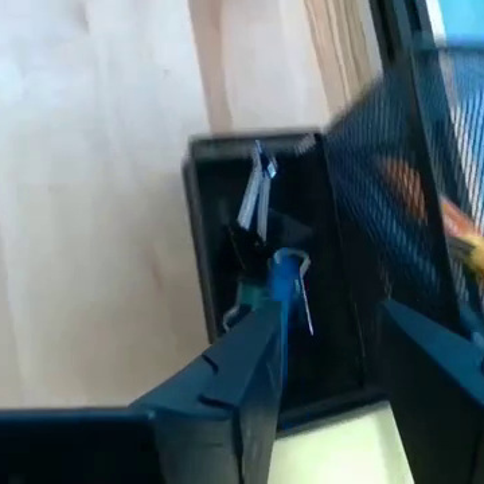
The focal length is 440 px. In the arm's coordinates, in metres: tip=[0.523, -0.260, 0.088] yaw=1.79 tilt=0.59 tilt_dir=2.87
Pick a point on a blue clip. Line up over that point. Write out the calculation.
Blue clip: pixel (288, 266)
Going straight down, the gripper lands at: (260, 313)
Offset right in the image ≈ 0.005 m
Offset up in the image ≈ 0.019 m
Image right, in the arm's axes = (cos(yaw), sin(yaw)) = (cos(1.79), sin(1.79)) = (-0.217, 0.976)
Image up, in the arm's axes = (-sin(yaw), cos(yaw)) = (-0.976, -0.217)
Move = offset right · image right + offset up · image up = 0.005 · (-0.217, 0.976) + 0.019 · (-0.976, -0.217) = (-0.020, 0.001) m
New position = tip + move = (0.523, -0.260) + (-0.020, 0.001) = (0.503, -0.259) m
Distance to move = √((-0.020)² + 0.001²) = 0.02002 m
Lined up before moving (within 0.02 m)? 0.02002 ≥ 0.02, so no
